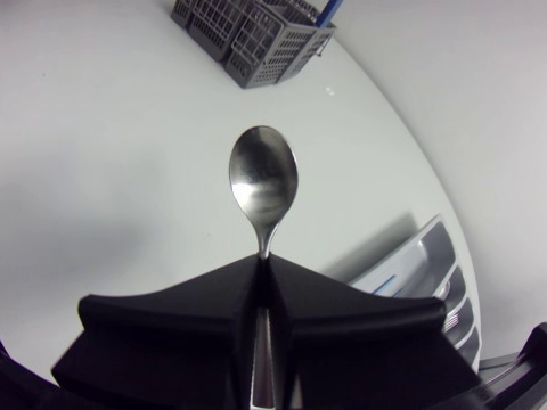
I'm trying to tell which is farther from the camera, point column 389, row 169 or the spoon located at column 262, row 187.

Point column 389, row 169 is farther.

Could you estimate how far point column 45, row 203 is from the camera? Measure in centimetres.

Its depth is about 15.5 cm.

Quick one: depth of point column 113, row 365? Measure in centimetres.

It's about 3.2 cm away.

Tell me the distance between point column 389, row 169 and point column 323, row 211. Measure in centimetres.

It's about 21.7 cm.

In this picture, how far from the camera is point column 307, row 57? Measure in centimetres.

Somewhere near 35.5 cm.

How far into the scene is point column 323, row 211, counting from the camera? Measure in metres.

Estimated at 0.312 m.

